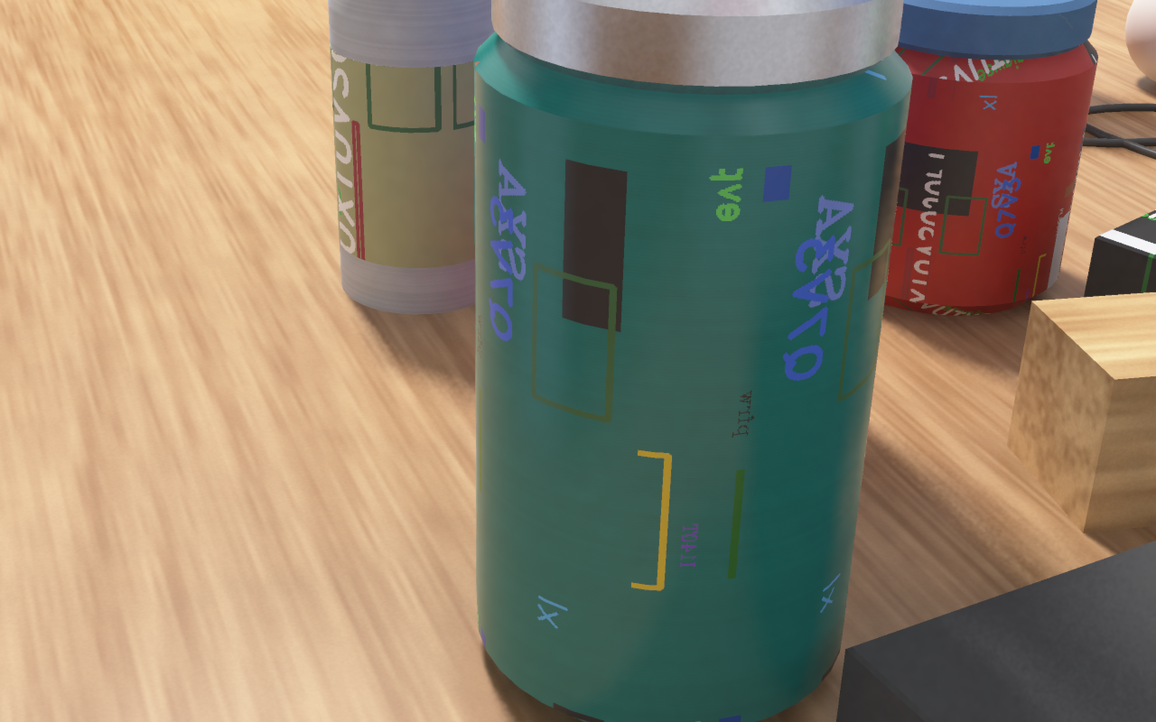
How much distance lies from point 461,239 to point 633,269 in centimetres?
21.3

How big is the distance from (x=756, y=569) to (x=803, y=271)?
5.8cm

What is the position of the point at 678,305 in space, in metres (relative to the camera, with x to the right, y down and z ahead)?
(0.016, -0.009, 0.262)

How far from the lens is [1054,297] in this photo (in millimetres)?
496

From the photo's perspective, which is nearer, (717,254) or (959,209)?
(717,254)

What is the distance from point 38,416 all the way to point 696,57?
0.240 meters

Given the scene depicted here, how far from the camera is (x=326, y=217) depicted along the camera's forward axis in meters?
0.538

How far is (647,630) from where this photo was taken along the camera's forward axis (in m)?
0.293

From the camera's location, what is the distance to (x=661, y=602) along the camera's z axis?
0.950 ft

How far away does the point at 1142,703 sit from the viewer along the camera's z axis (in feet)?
0.959

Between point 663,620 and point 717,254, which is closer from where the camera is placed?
point 717,254

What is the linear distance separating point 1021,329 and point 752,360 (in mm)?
231

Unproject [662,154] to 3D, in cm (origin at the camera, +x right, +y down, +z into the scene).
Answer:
(1.3, -3.2, 25.0)

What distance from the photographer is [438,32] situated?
17.18 inches

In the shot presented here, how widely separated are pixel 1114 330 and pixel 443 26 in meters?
0.192

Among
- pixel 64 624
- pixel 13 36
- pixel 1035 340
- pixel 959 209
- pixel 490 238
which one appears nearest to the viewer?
pixel 490 238

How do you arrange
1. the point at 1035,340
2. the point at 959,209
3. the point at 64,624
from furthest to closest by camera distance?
the point at 959,209 > the point at 1035,340 > the point at 64,624

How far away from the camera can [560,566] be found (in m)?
0.293

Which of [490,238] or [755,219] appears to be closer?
[755,219]

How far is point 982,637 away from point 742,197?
0.109 metres

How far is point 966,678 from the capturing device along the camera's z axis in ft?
0.976

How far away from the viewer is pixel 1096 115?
65.4 centimetres

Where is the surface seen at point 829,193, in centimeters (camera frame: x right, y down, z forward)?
(4.1, -2.7, 25.9)
